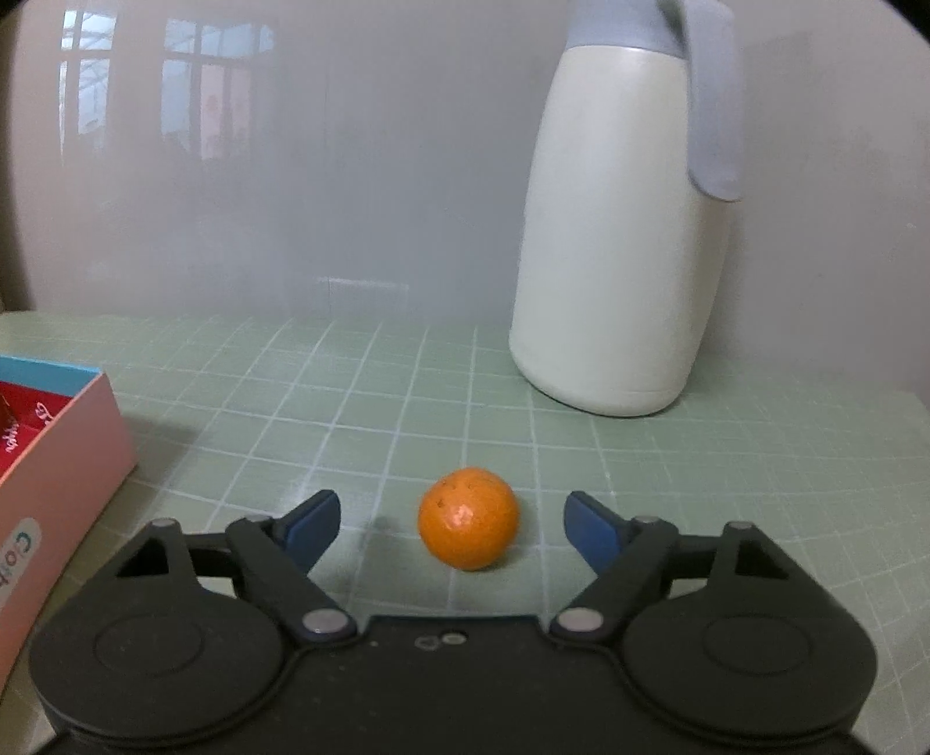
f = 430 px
<question>Which direction, right or left, gets the white thermos jug @ (x=637, y=161) over to the small orange @ (x=469, y=514)?</question>
<answer>left</answer>
<question>For horizontal centring in the photo, must the box @ (x=85, y=449) travel left or right?</question>
<answer>right</answer>
<question>Up or down: where is the white thermos jug @ (x=637, y=161) in the image relative to the small orange @ (x=469, y=514)?</question>
<answer>up</answer>
<question>is the white thermos jug @ (x=637, y=161) down or up from the box @ (x=85, y=449) in the frame</question>
<answer>up</answer>
<question>Does the small orange @ (x=469, y=514) span more than 0.02 m in width?</question>
<answer>yes</answer>
